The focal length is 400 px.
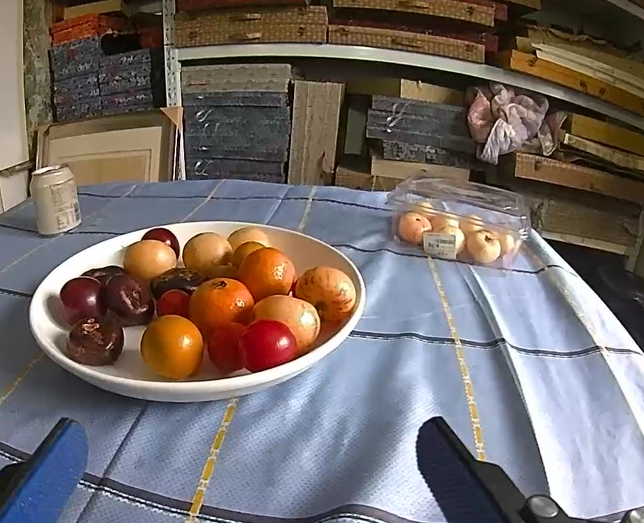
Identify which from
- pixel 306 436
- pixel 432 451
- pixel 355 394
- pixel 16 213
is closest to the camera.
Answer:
pixel 432 451

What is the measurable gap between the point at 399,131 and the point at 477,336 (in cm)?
112.0

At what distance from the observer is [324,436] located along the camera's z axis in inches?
8.34

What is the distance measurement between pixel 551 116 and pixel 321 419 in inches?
55.31

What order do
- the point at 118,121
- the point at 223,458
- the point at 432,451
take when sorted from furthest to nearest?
the point at 118,121 > the point at 223,458 > the point at 432,451

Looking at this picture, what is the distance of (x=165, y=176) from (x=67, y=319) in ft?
3.877

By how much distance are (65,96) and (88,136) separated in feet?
1.076

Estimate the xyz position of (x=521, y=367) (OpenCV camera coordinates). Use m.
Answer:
(0.158, 0.076, 0.279)

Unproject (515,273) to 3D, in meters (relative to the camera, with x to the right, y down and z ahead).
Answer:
(0.233, 0.009, 0.442)

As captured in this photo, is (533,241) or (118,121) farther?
(118,121)

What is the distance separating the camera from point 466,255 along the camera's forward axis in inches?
18.03

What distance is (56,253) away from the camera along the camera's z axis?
40.2 cm

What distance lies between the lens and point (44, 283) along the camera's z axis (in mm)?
265

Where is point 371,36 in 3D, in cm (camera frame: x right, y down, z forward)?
(19.1, -74.0, 117.8)

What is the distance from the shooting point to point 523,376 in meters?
0.270

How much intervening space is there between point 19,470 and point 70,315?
0.218 metres

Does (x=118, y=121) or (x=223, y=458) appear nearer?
(x=223, y=458)

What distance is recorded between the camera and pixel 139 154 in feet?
4.256

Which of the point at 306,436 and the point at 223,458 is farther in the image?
the point at 306,436

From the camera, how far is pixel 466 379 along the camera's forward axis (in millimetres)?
266

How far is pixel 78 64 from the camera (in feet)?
4.323

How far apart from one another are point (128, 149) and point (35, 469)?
1453mm

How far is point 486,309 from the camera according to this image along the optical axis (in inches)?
13.96
